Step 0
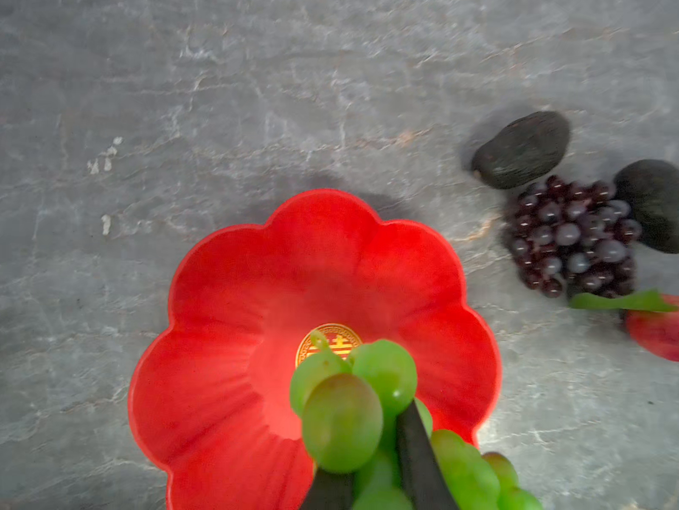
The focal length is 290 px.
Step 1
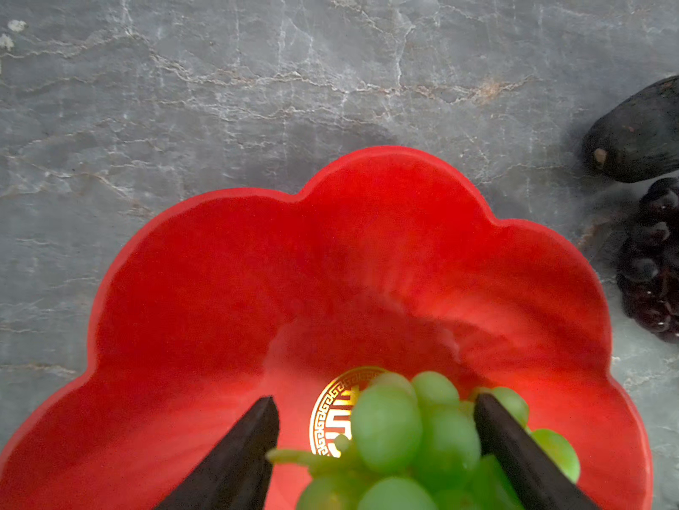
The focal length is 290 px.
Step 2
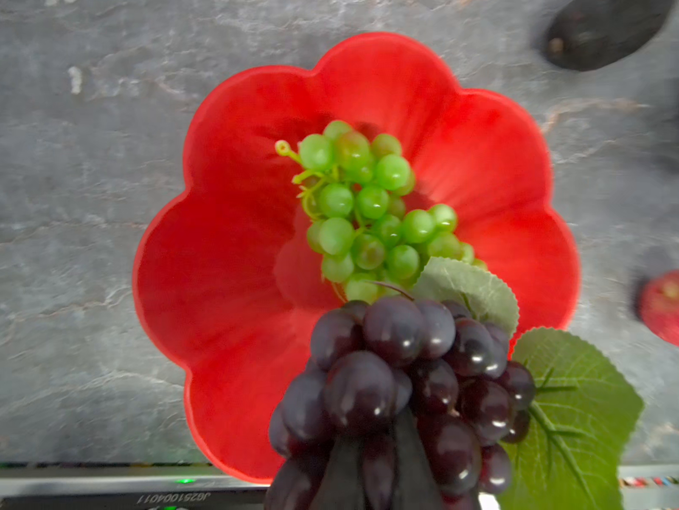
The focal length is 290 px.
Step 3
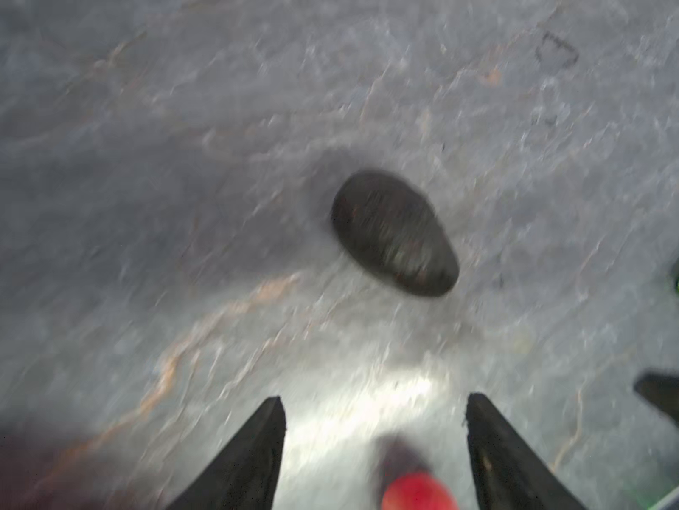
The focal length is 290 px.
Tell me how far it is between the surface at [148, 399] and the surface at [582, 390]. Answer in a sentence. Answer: I'd say 33.4 cm.
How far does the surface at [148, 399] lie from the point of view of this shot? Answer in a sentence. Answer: It's 18.8 cm away.
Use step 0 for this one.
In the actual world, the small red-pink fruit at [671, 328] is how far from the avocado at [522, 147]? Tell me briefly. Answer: Somewhere around 19.6 cm.
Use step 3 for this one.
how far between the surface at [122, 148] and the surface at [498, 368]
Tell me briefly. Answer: Estimated: 30.3 cm.
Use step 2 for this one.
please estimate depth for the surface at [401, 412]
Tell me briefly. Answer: Approximately 8.0 cm.
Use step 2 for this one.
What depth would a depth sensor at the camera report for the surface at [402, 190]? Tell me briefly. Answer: Maybe 16.9 cm.
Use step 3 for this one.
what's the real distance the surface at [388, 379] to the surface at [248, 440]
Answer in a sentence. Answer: That's roughly 15.2 cm.
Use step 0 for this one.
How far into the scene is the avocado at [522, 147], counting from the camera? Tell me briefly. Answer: About 22.7 cm from the camera.
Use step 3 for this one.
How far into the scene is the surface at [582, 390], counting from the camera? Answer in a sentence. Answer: The depth is 23.2 cm.
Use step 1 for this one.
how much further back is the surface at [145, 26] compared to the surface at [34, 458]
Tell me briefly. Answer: 5.8 cm more distance.
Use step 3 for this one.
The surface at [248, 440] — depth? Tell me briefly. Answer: Close to 7.5 cm.
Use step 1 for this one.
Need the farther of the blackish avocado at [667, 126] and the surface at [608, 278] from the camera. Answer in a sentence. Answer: The surface at [608, 278] is the more distant one.
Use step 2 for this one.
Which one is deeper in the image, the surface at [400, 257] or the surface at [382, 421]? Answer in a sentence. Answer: The surface at [400, 257] is more distant.
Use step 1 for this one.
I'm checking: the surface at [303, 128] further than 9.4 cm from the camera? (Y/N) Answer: Y
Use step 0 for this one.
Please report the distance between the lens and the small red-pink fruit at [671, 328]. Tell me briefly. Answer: About 21.9 cm.
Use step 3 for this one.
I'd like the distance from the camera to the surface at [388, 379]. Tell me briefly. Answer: Roughly 20.9 cm.
